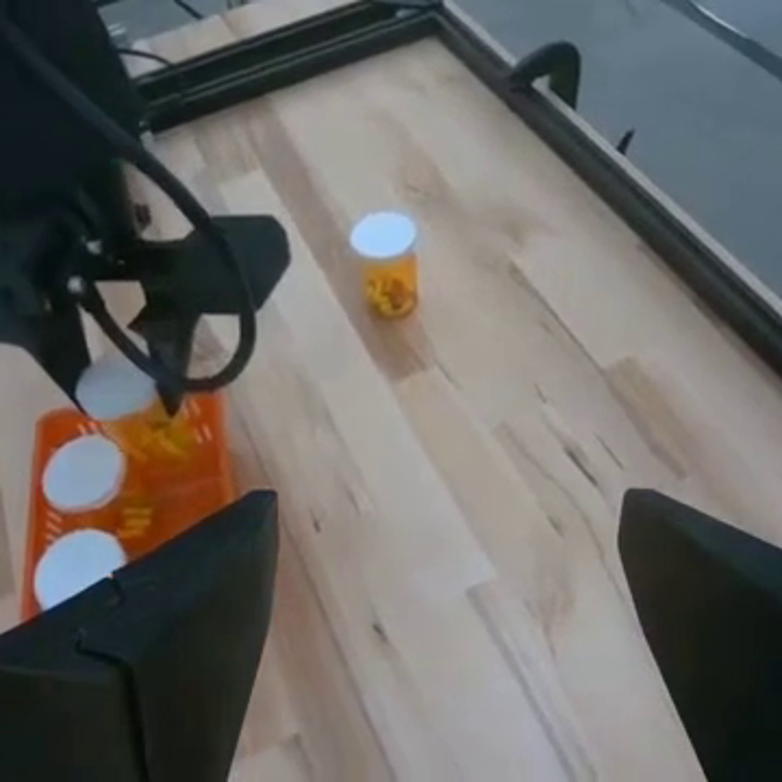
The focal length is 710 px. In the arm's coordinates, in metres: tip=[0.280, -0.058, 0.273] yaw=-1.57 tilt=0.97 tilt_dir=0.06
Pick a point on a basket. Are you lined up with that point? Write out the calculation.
Basket: at (177, 489)
Where the gripper would land, going straight down: (455, 768)
Offset right in the picture ~ -0.163 m
Offset up in the picture ~ 0.153 m
Picture right, in the arm's axes = (cos(yaw), sin(yaw)) = (cos(-1.57), sin(-1.57)) = (0.001, -1.000)
Picture up, in the arm's axes = (-sin(yaw), cos(yaw)) = (1.000, 0.001)
Move = offset right * picture right + offset up * picture up = -0.163 * (0.001, -1.000) + 0.153 * (1.000, 0.001) = (0.153, 0.163) m
New position = tip + move = (0.280, -0.058) + (0.153, 0.163) = (0.433, 0.105) m
Distance to move = sqrt(0.153**2 + 0.163**2) = 0.224 m
Lined up (within 0.02 m)? 0.224 >= 0.02, so no
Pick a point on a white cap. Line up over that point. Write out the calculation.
White cap: at (85, 555)
Where the gripper would land, going straight down: (455, 768)
Offset right in the picture ~ -0.182 m
Offset up in the picture ~ 0.090 m
Picture right, in the arm's axes = (cos(yaw), sin(yaw)) = (cos(-1.57), sin(-1.57)) = (0.001, -1.000)
Picture up, in the arm's axes = (-sin(yaw), cos(yaw)) = (1.000, 0.001)
Move = offset right * picture right + offset up * picture up = -0.182 * (0.001, -1.000) + 0.090 * (1.000, 0.001) = (0.090, 0.182) m
New position = tip + move = (0.280, -0.058) + (0.090, 0.182) = (0.370, 0.124) m
Distance to move = sqrt(0.090**2 + 0.182**2) = 0.203 m
Already lined up (within 0.02 m)? 0.203 >= 0.02, so no
